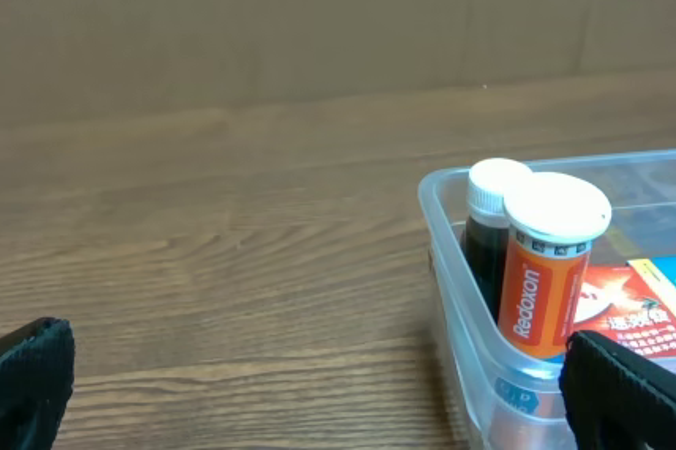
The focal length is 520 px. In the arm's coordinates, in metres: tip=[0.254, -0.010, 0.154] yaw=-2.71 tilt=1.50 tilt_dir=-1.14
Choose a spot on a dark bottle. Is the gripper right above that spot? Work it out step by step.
Dark bottle: pixel (498, 172)
Going straight down, the gripper lands: below the image
Gap right in the image ≈ 0.083 m
Gap up in the image ≈ 0.137 m
Image right, in the arm's axes = (cos(yaw), sin(yaw)) = (cos(-2.71), sin(-2.71)) = (-0.908, -0.418)
Image up, in the arm's axes = (-sin(yaw), cos(yaw)) = (0.418, -0.908)
Move = gap right · image right + gap up · image up = 0.083 · (-0.908, -0.418) + 0.137 · (0.418, -0.908) = (-0.018, -0.159) m
Target = tip + move = (0.254, -0.010) + (-0.018, -0.159) = (0.236, -0.169) m
Length of the move = √((-0.018)² + (-0.159)²) = 0.160 m
Lined up (within 0.02 m)? 0.160 ≥ 0.02, so no
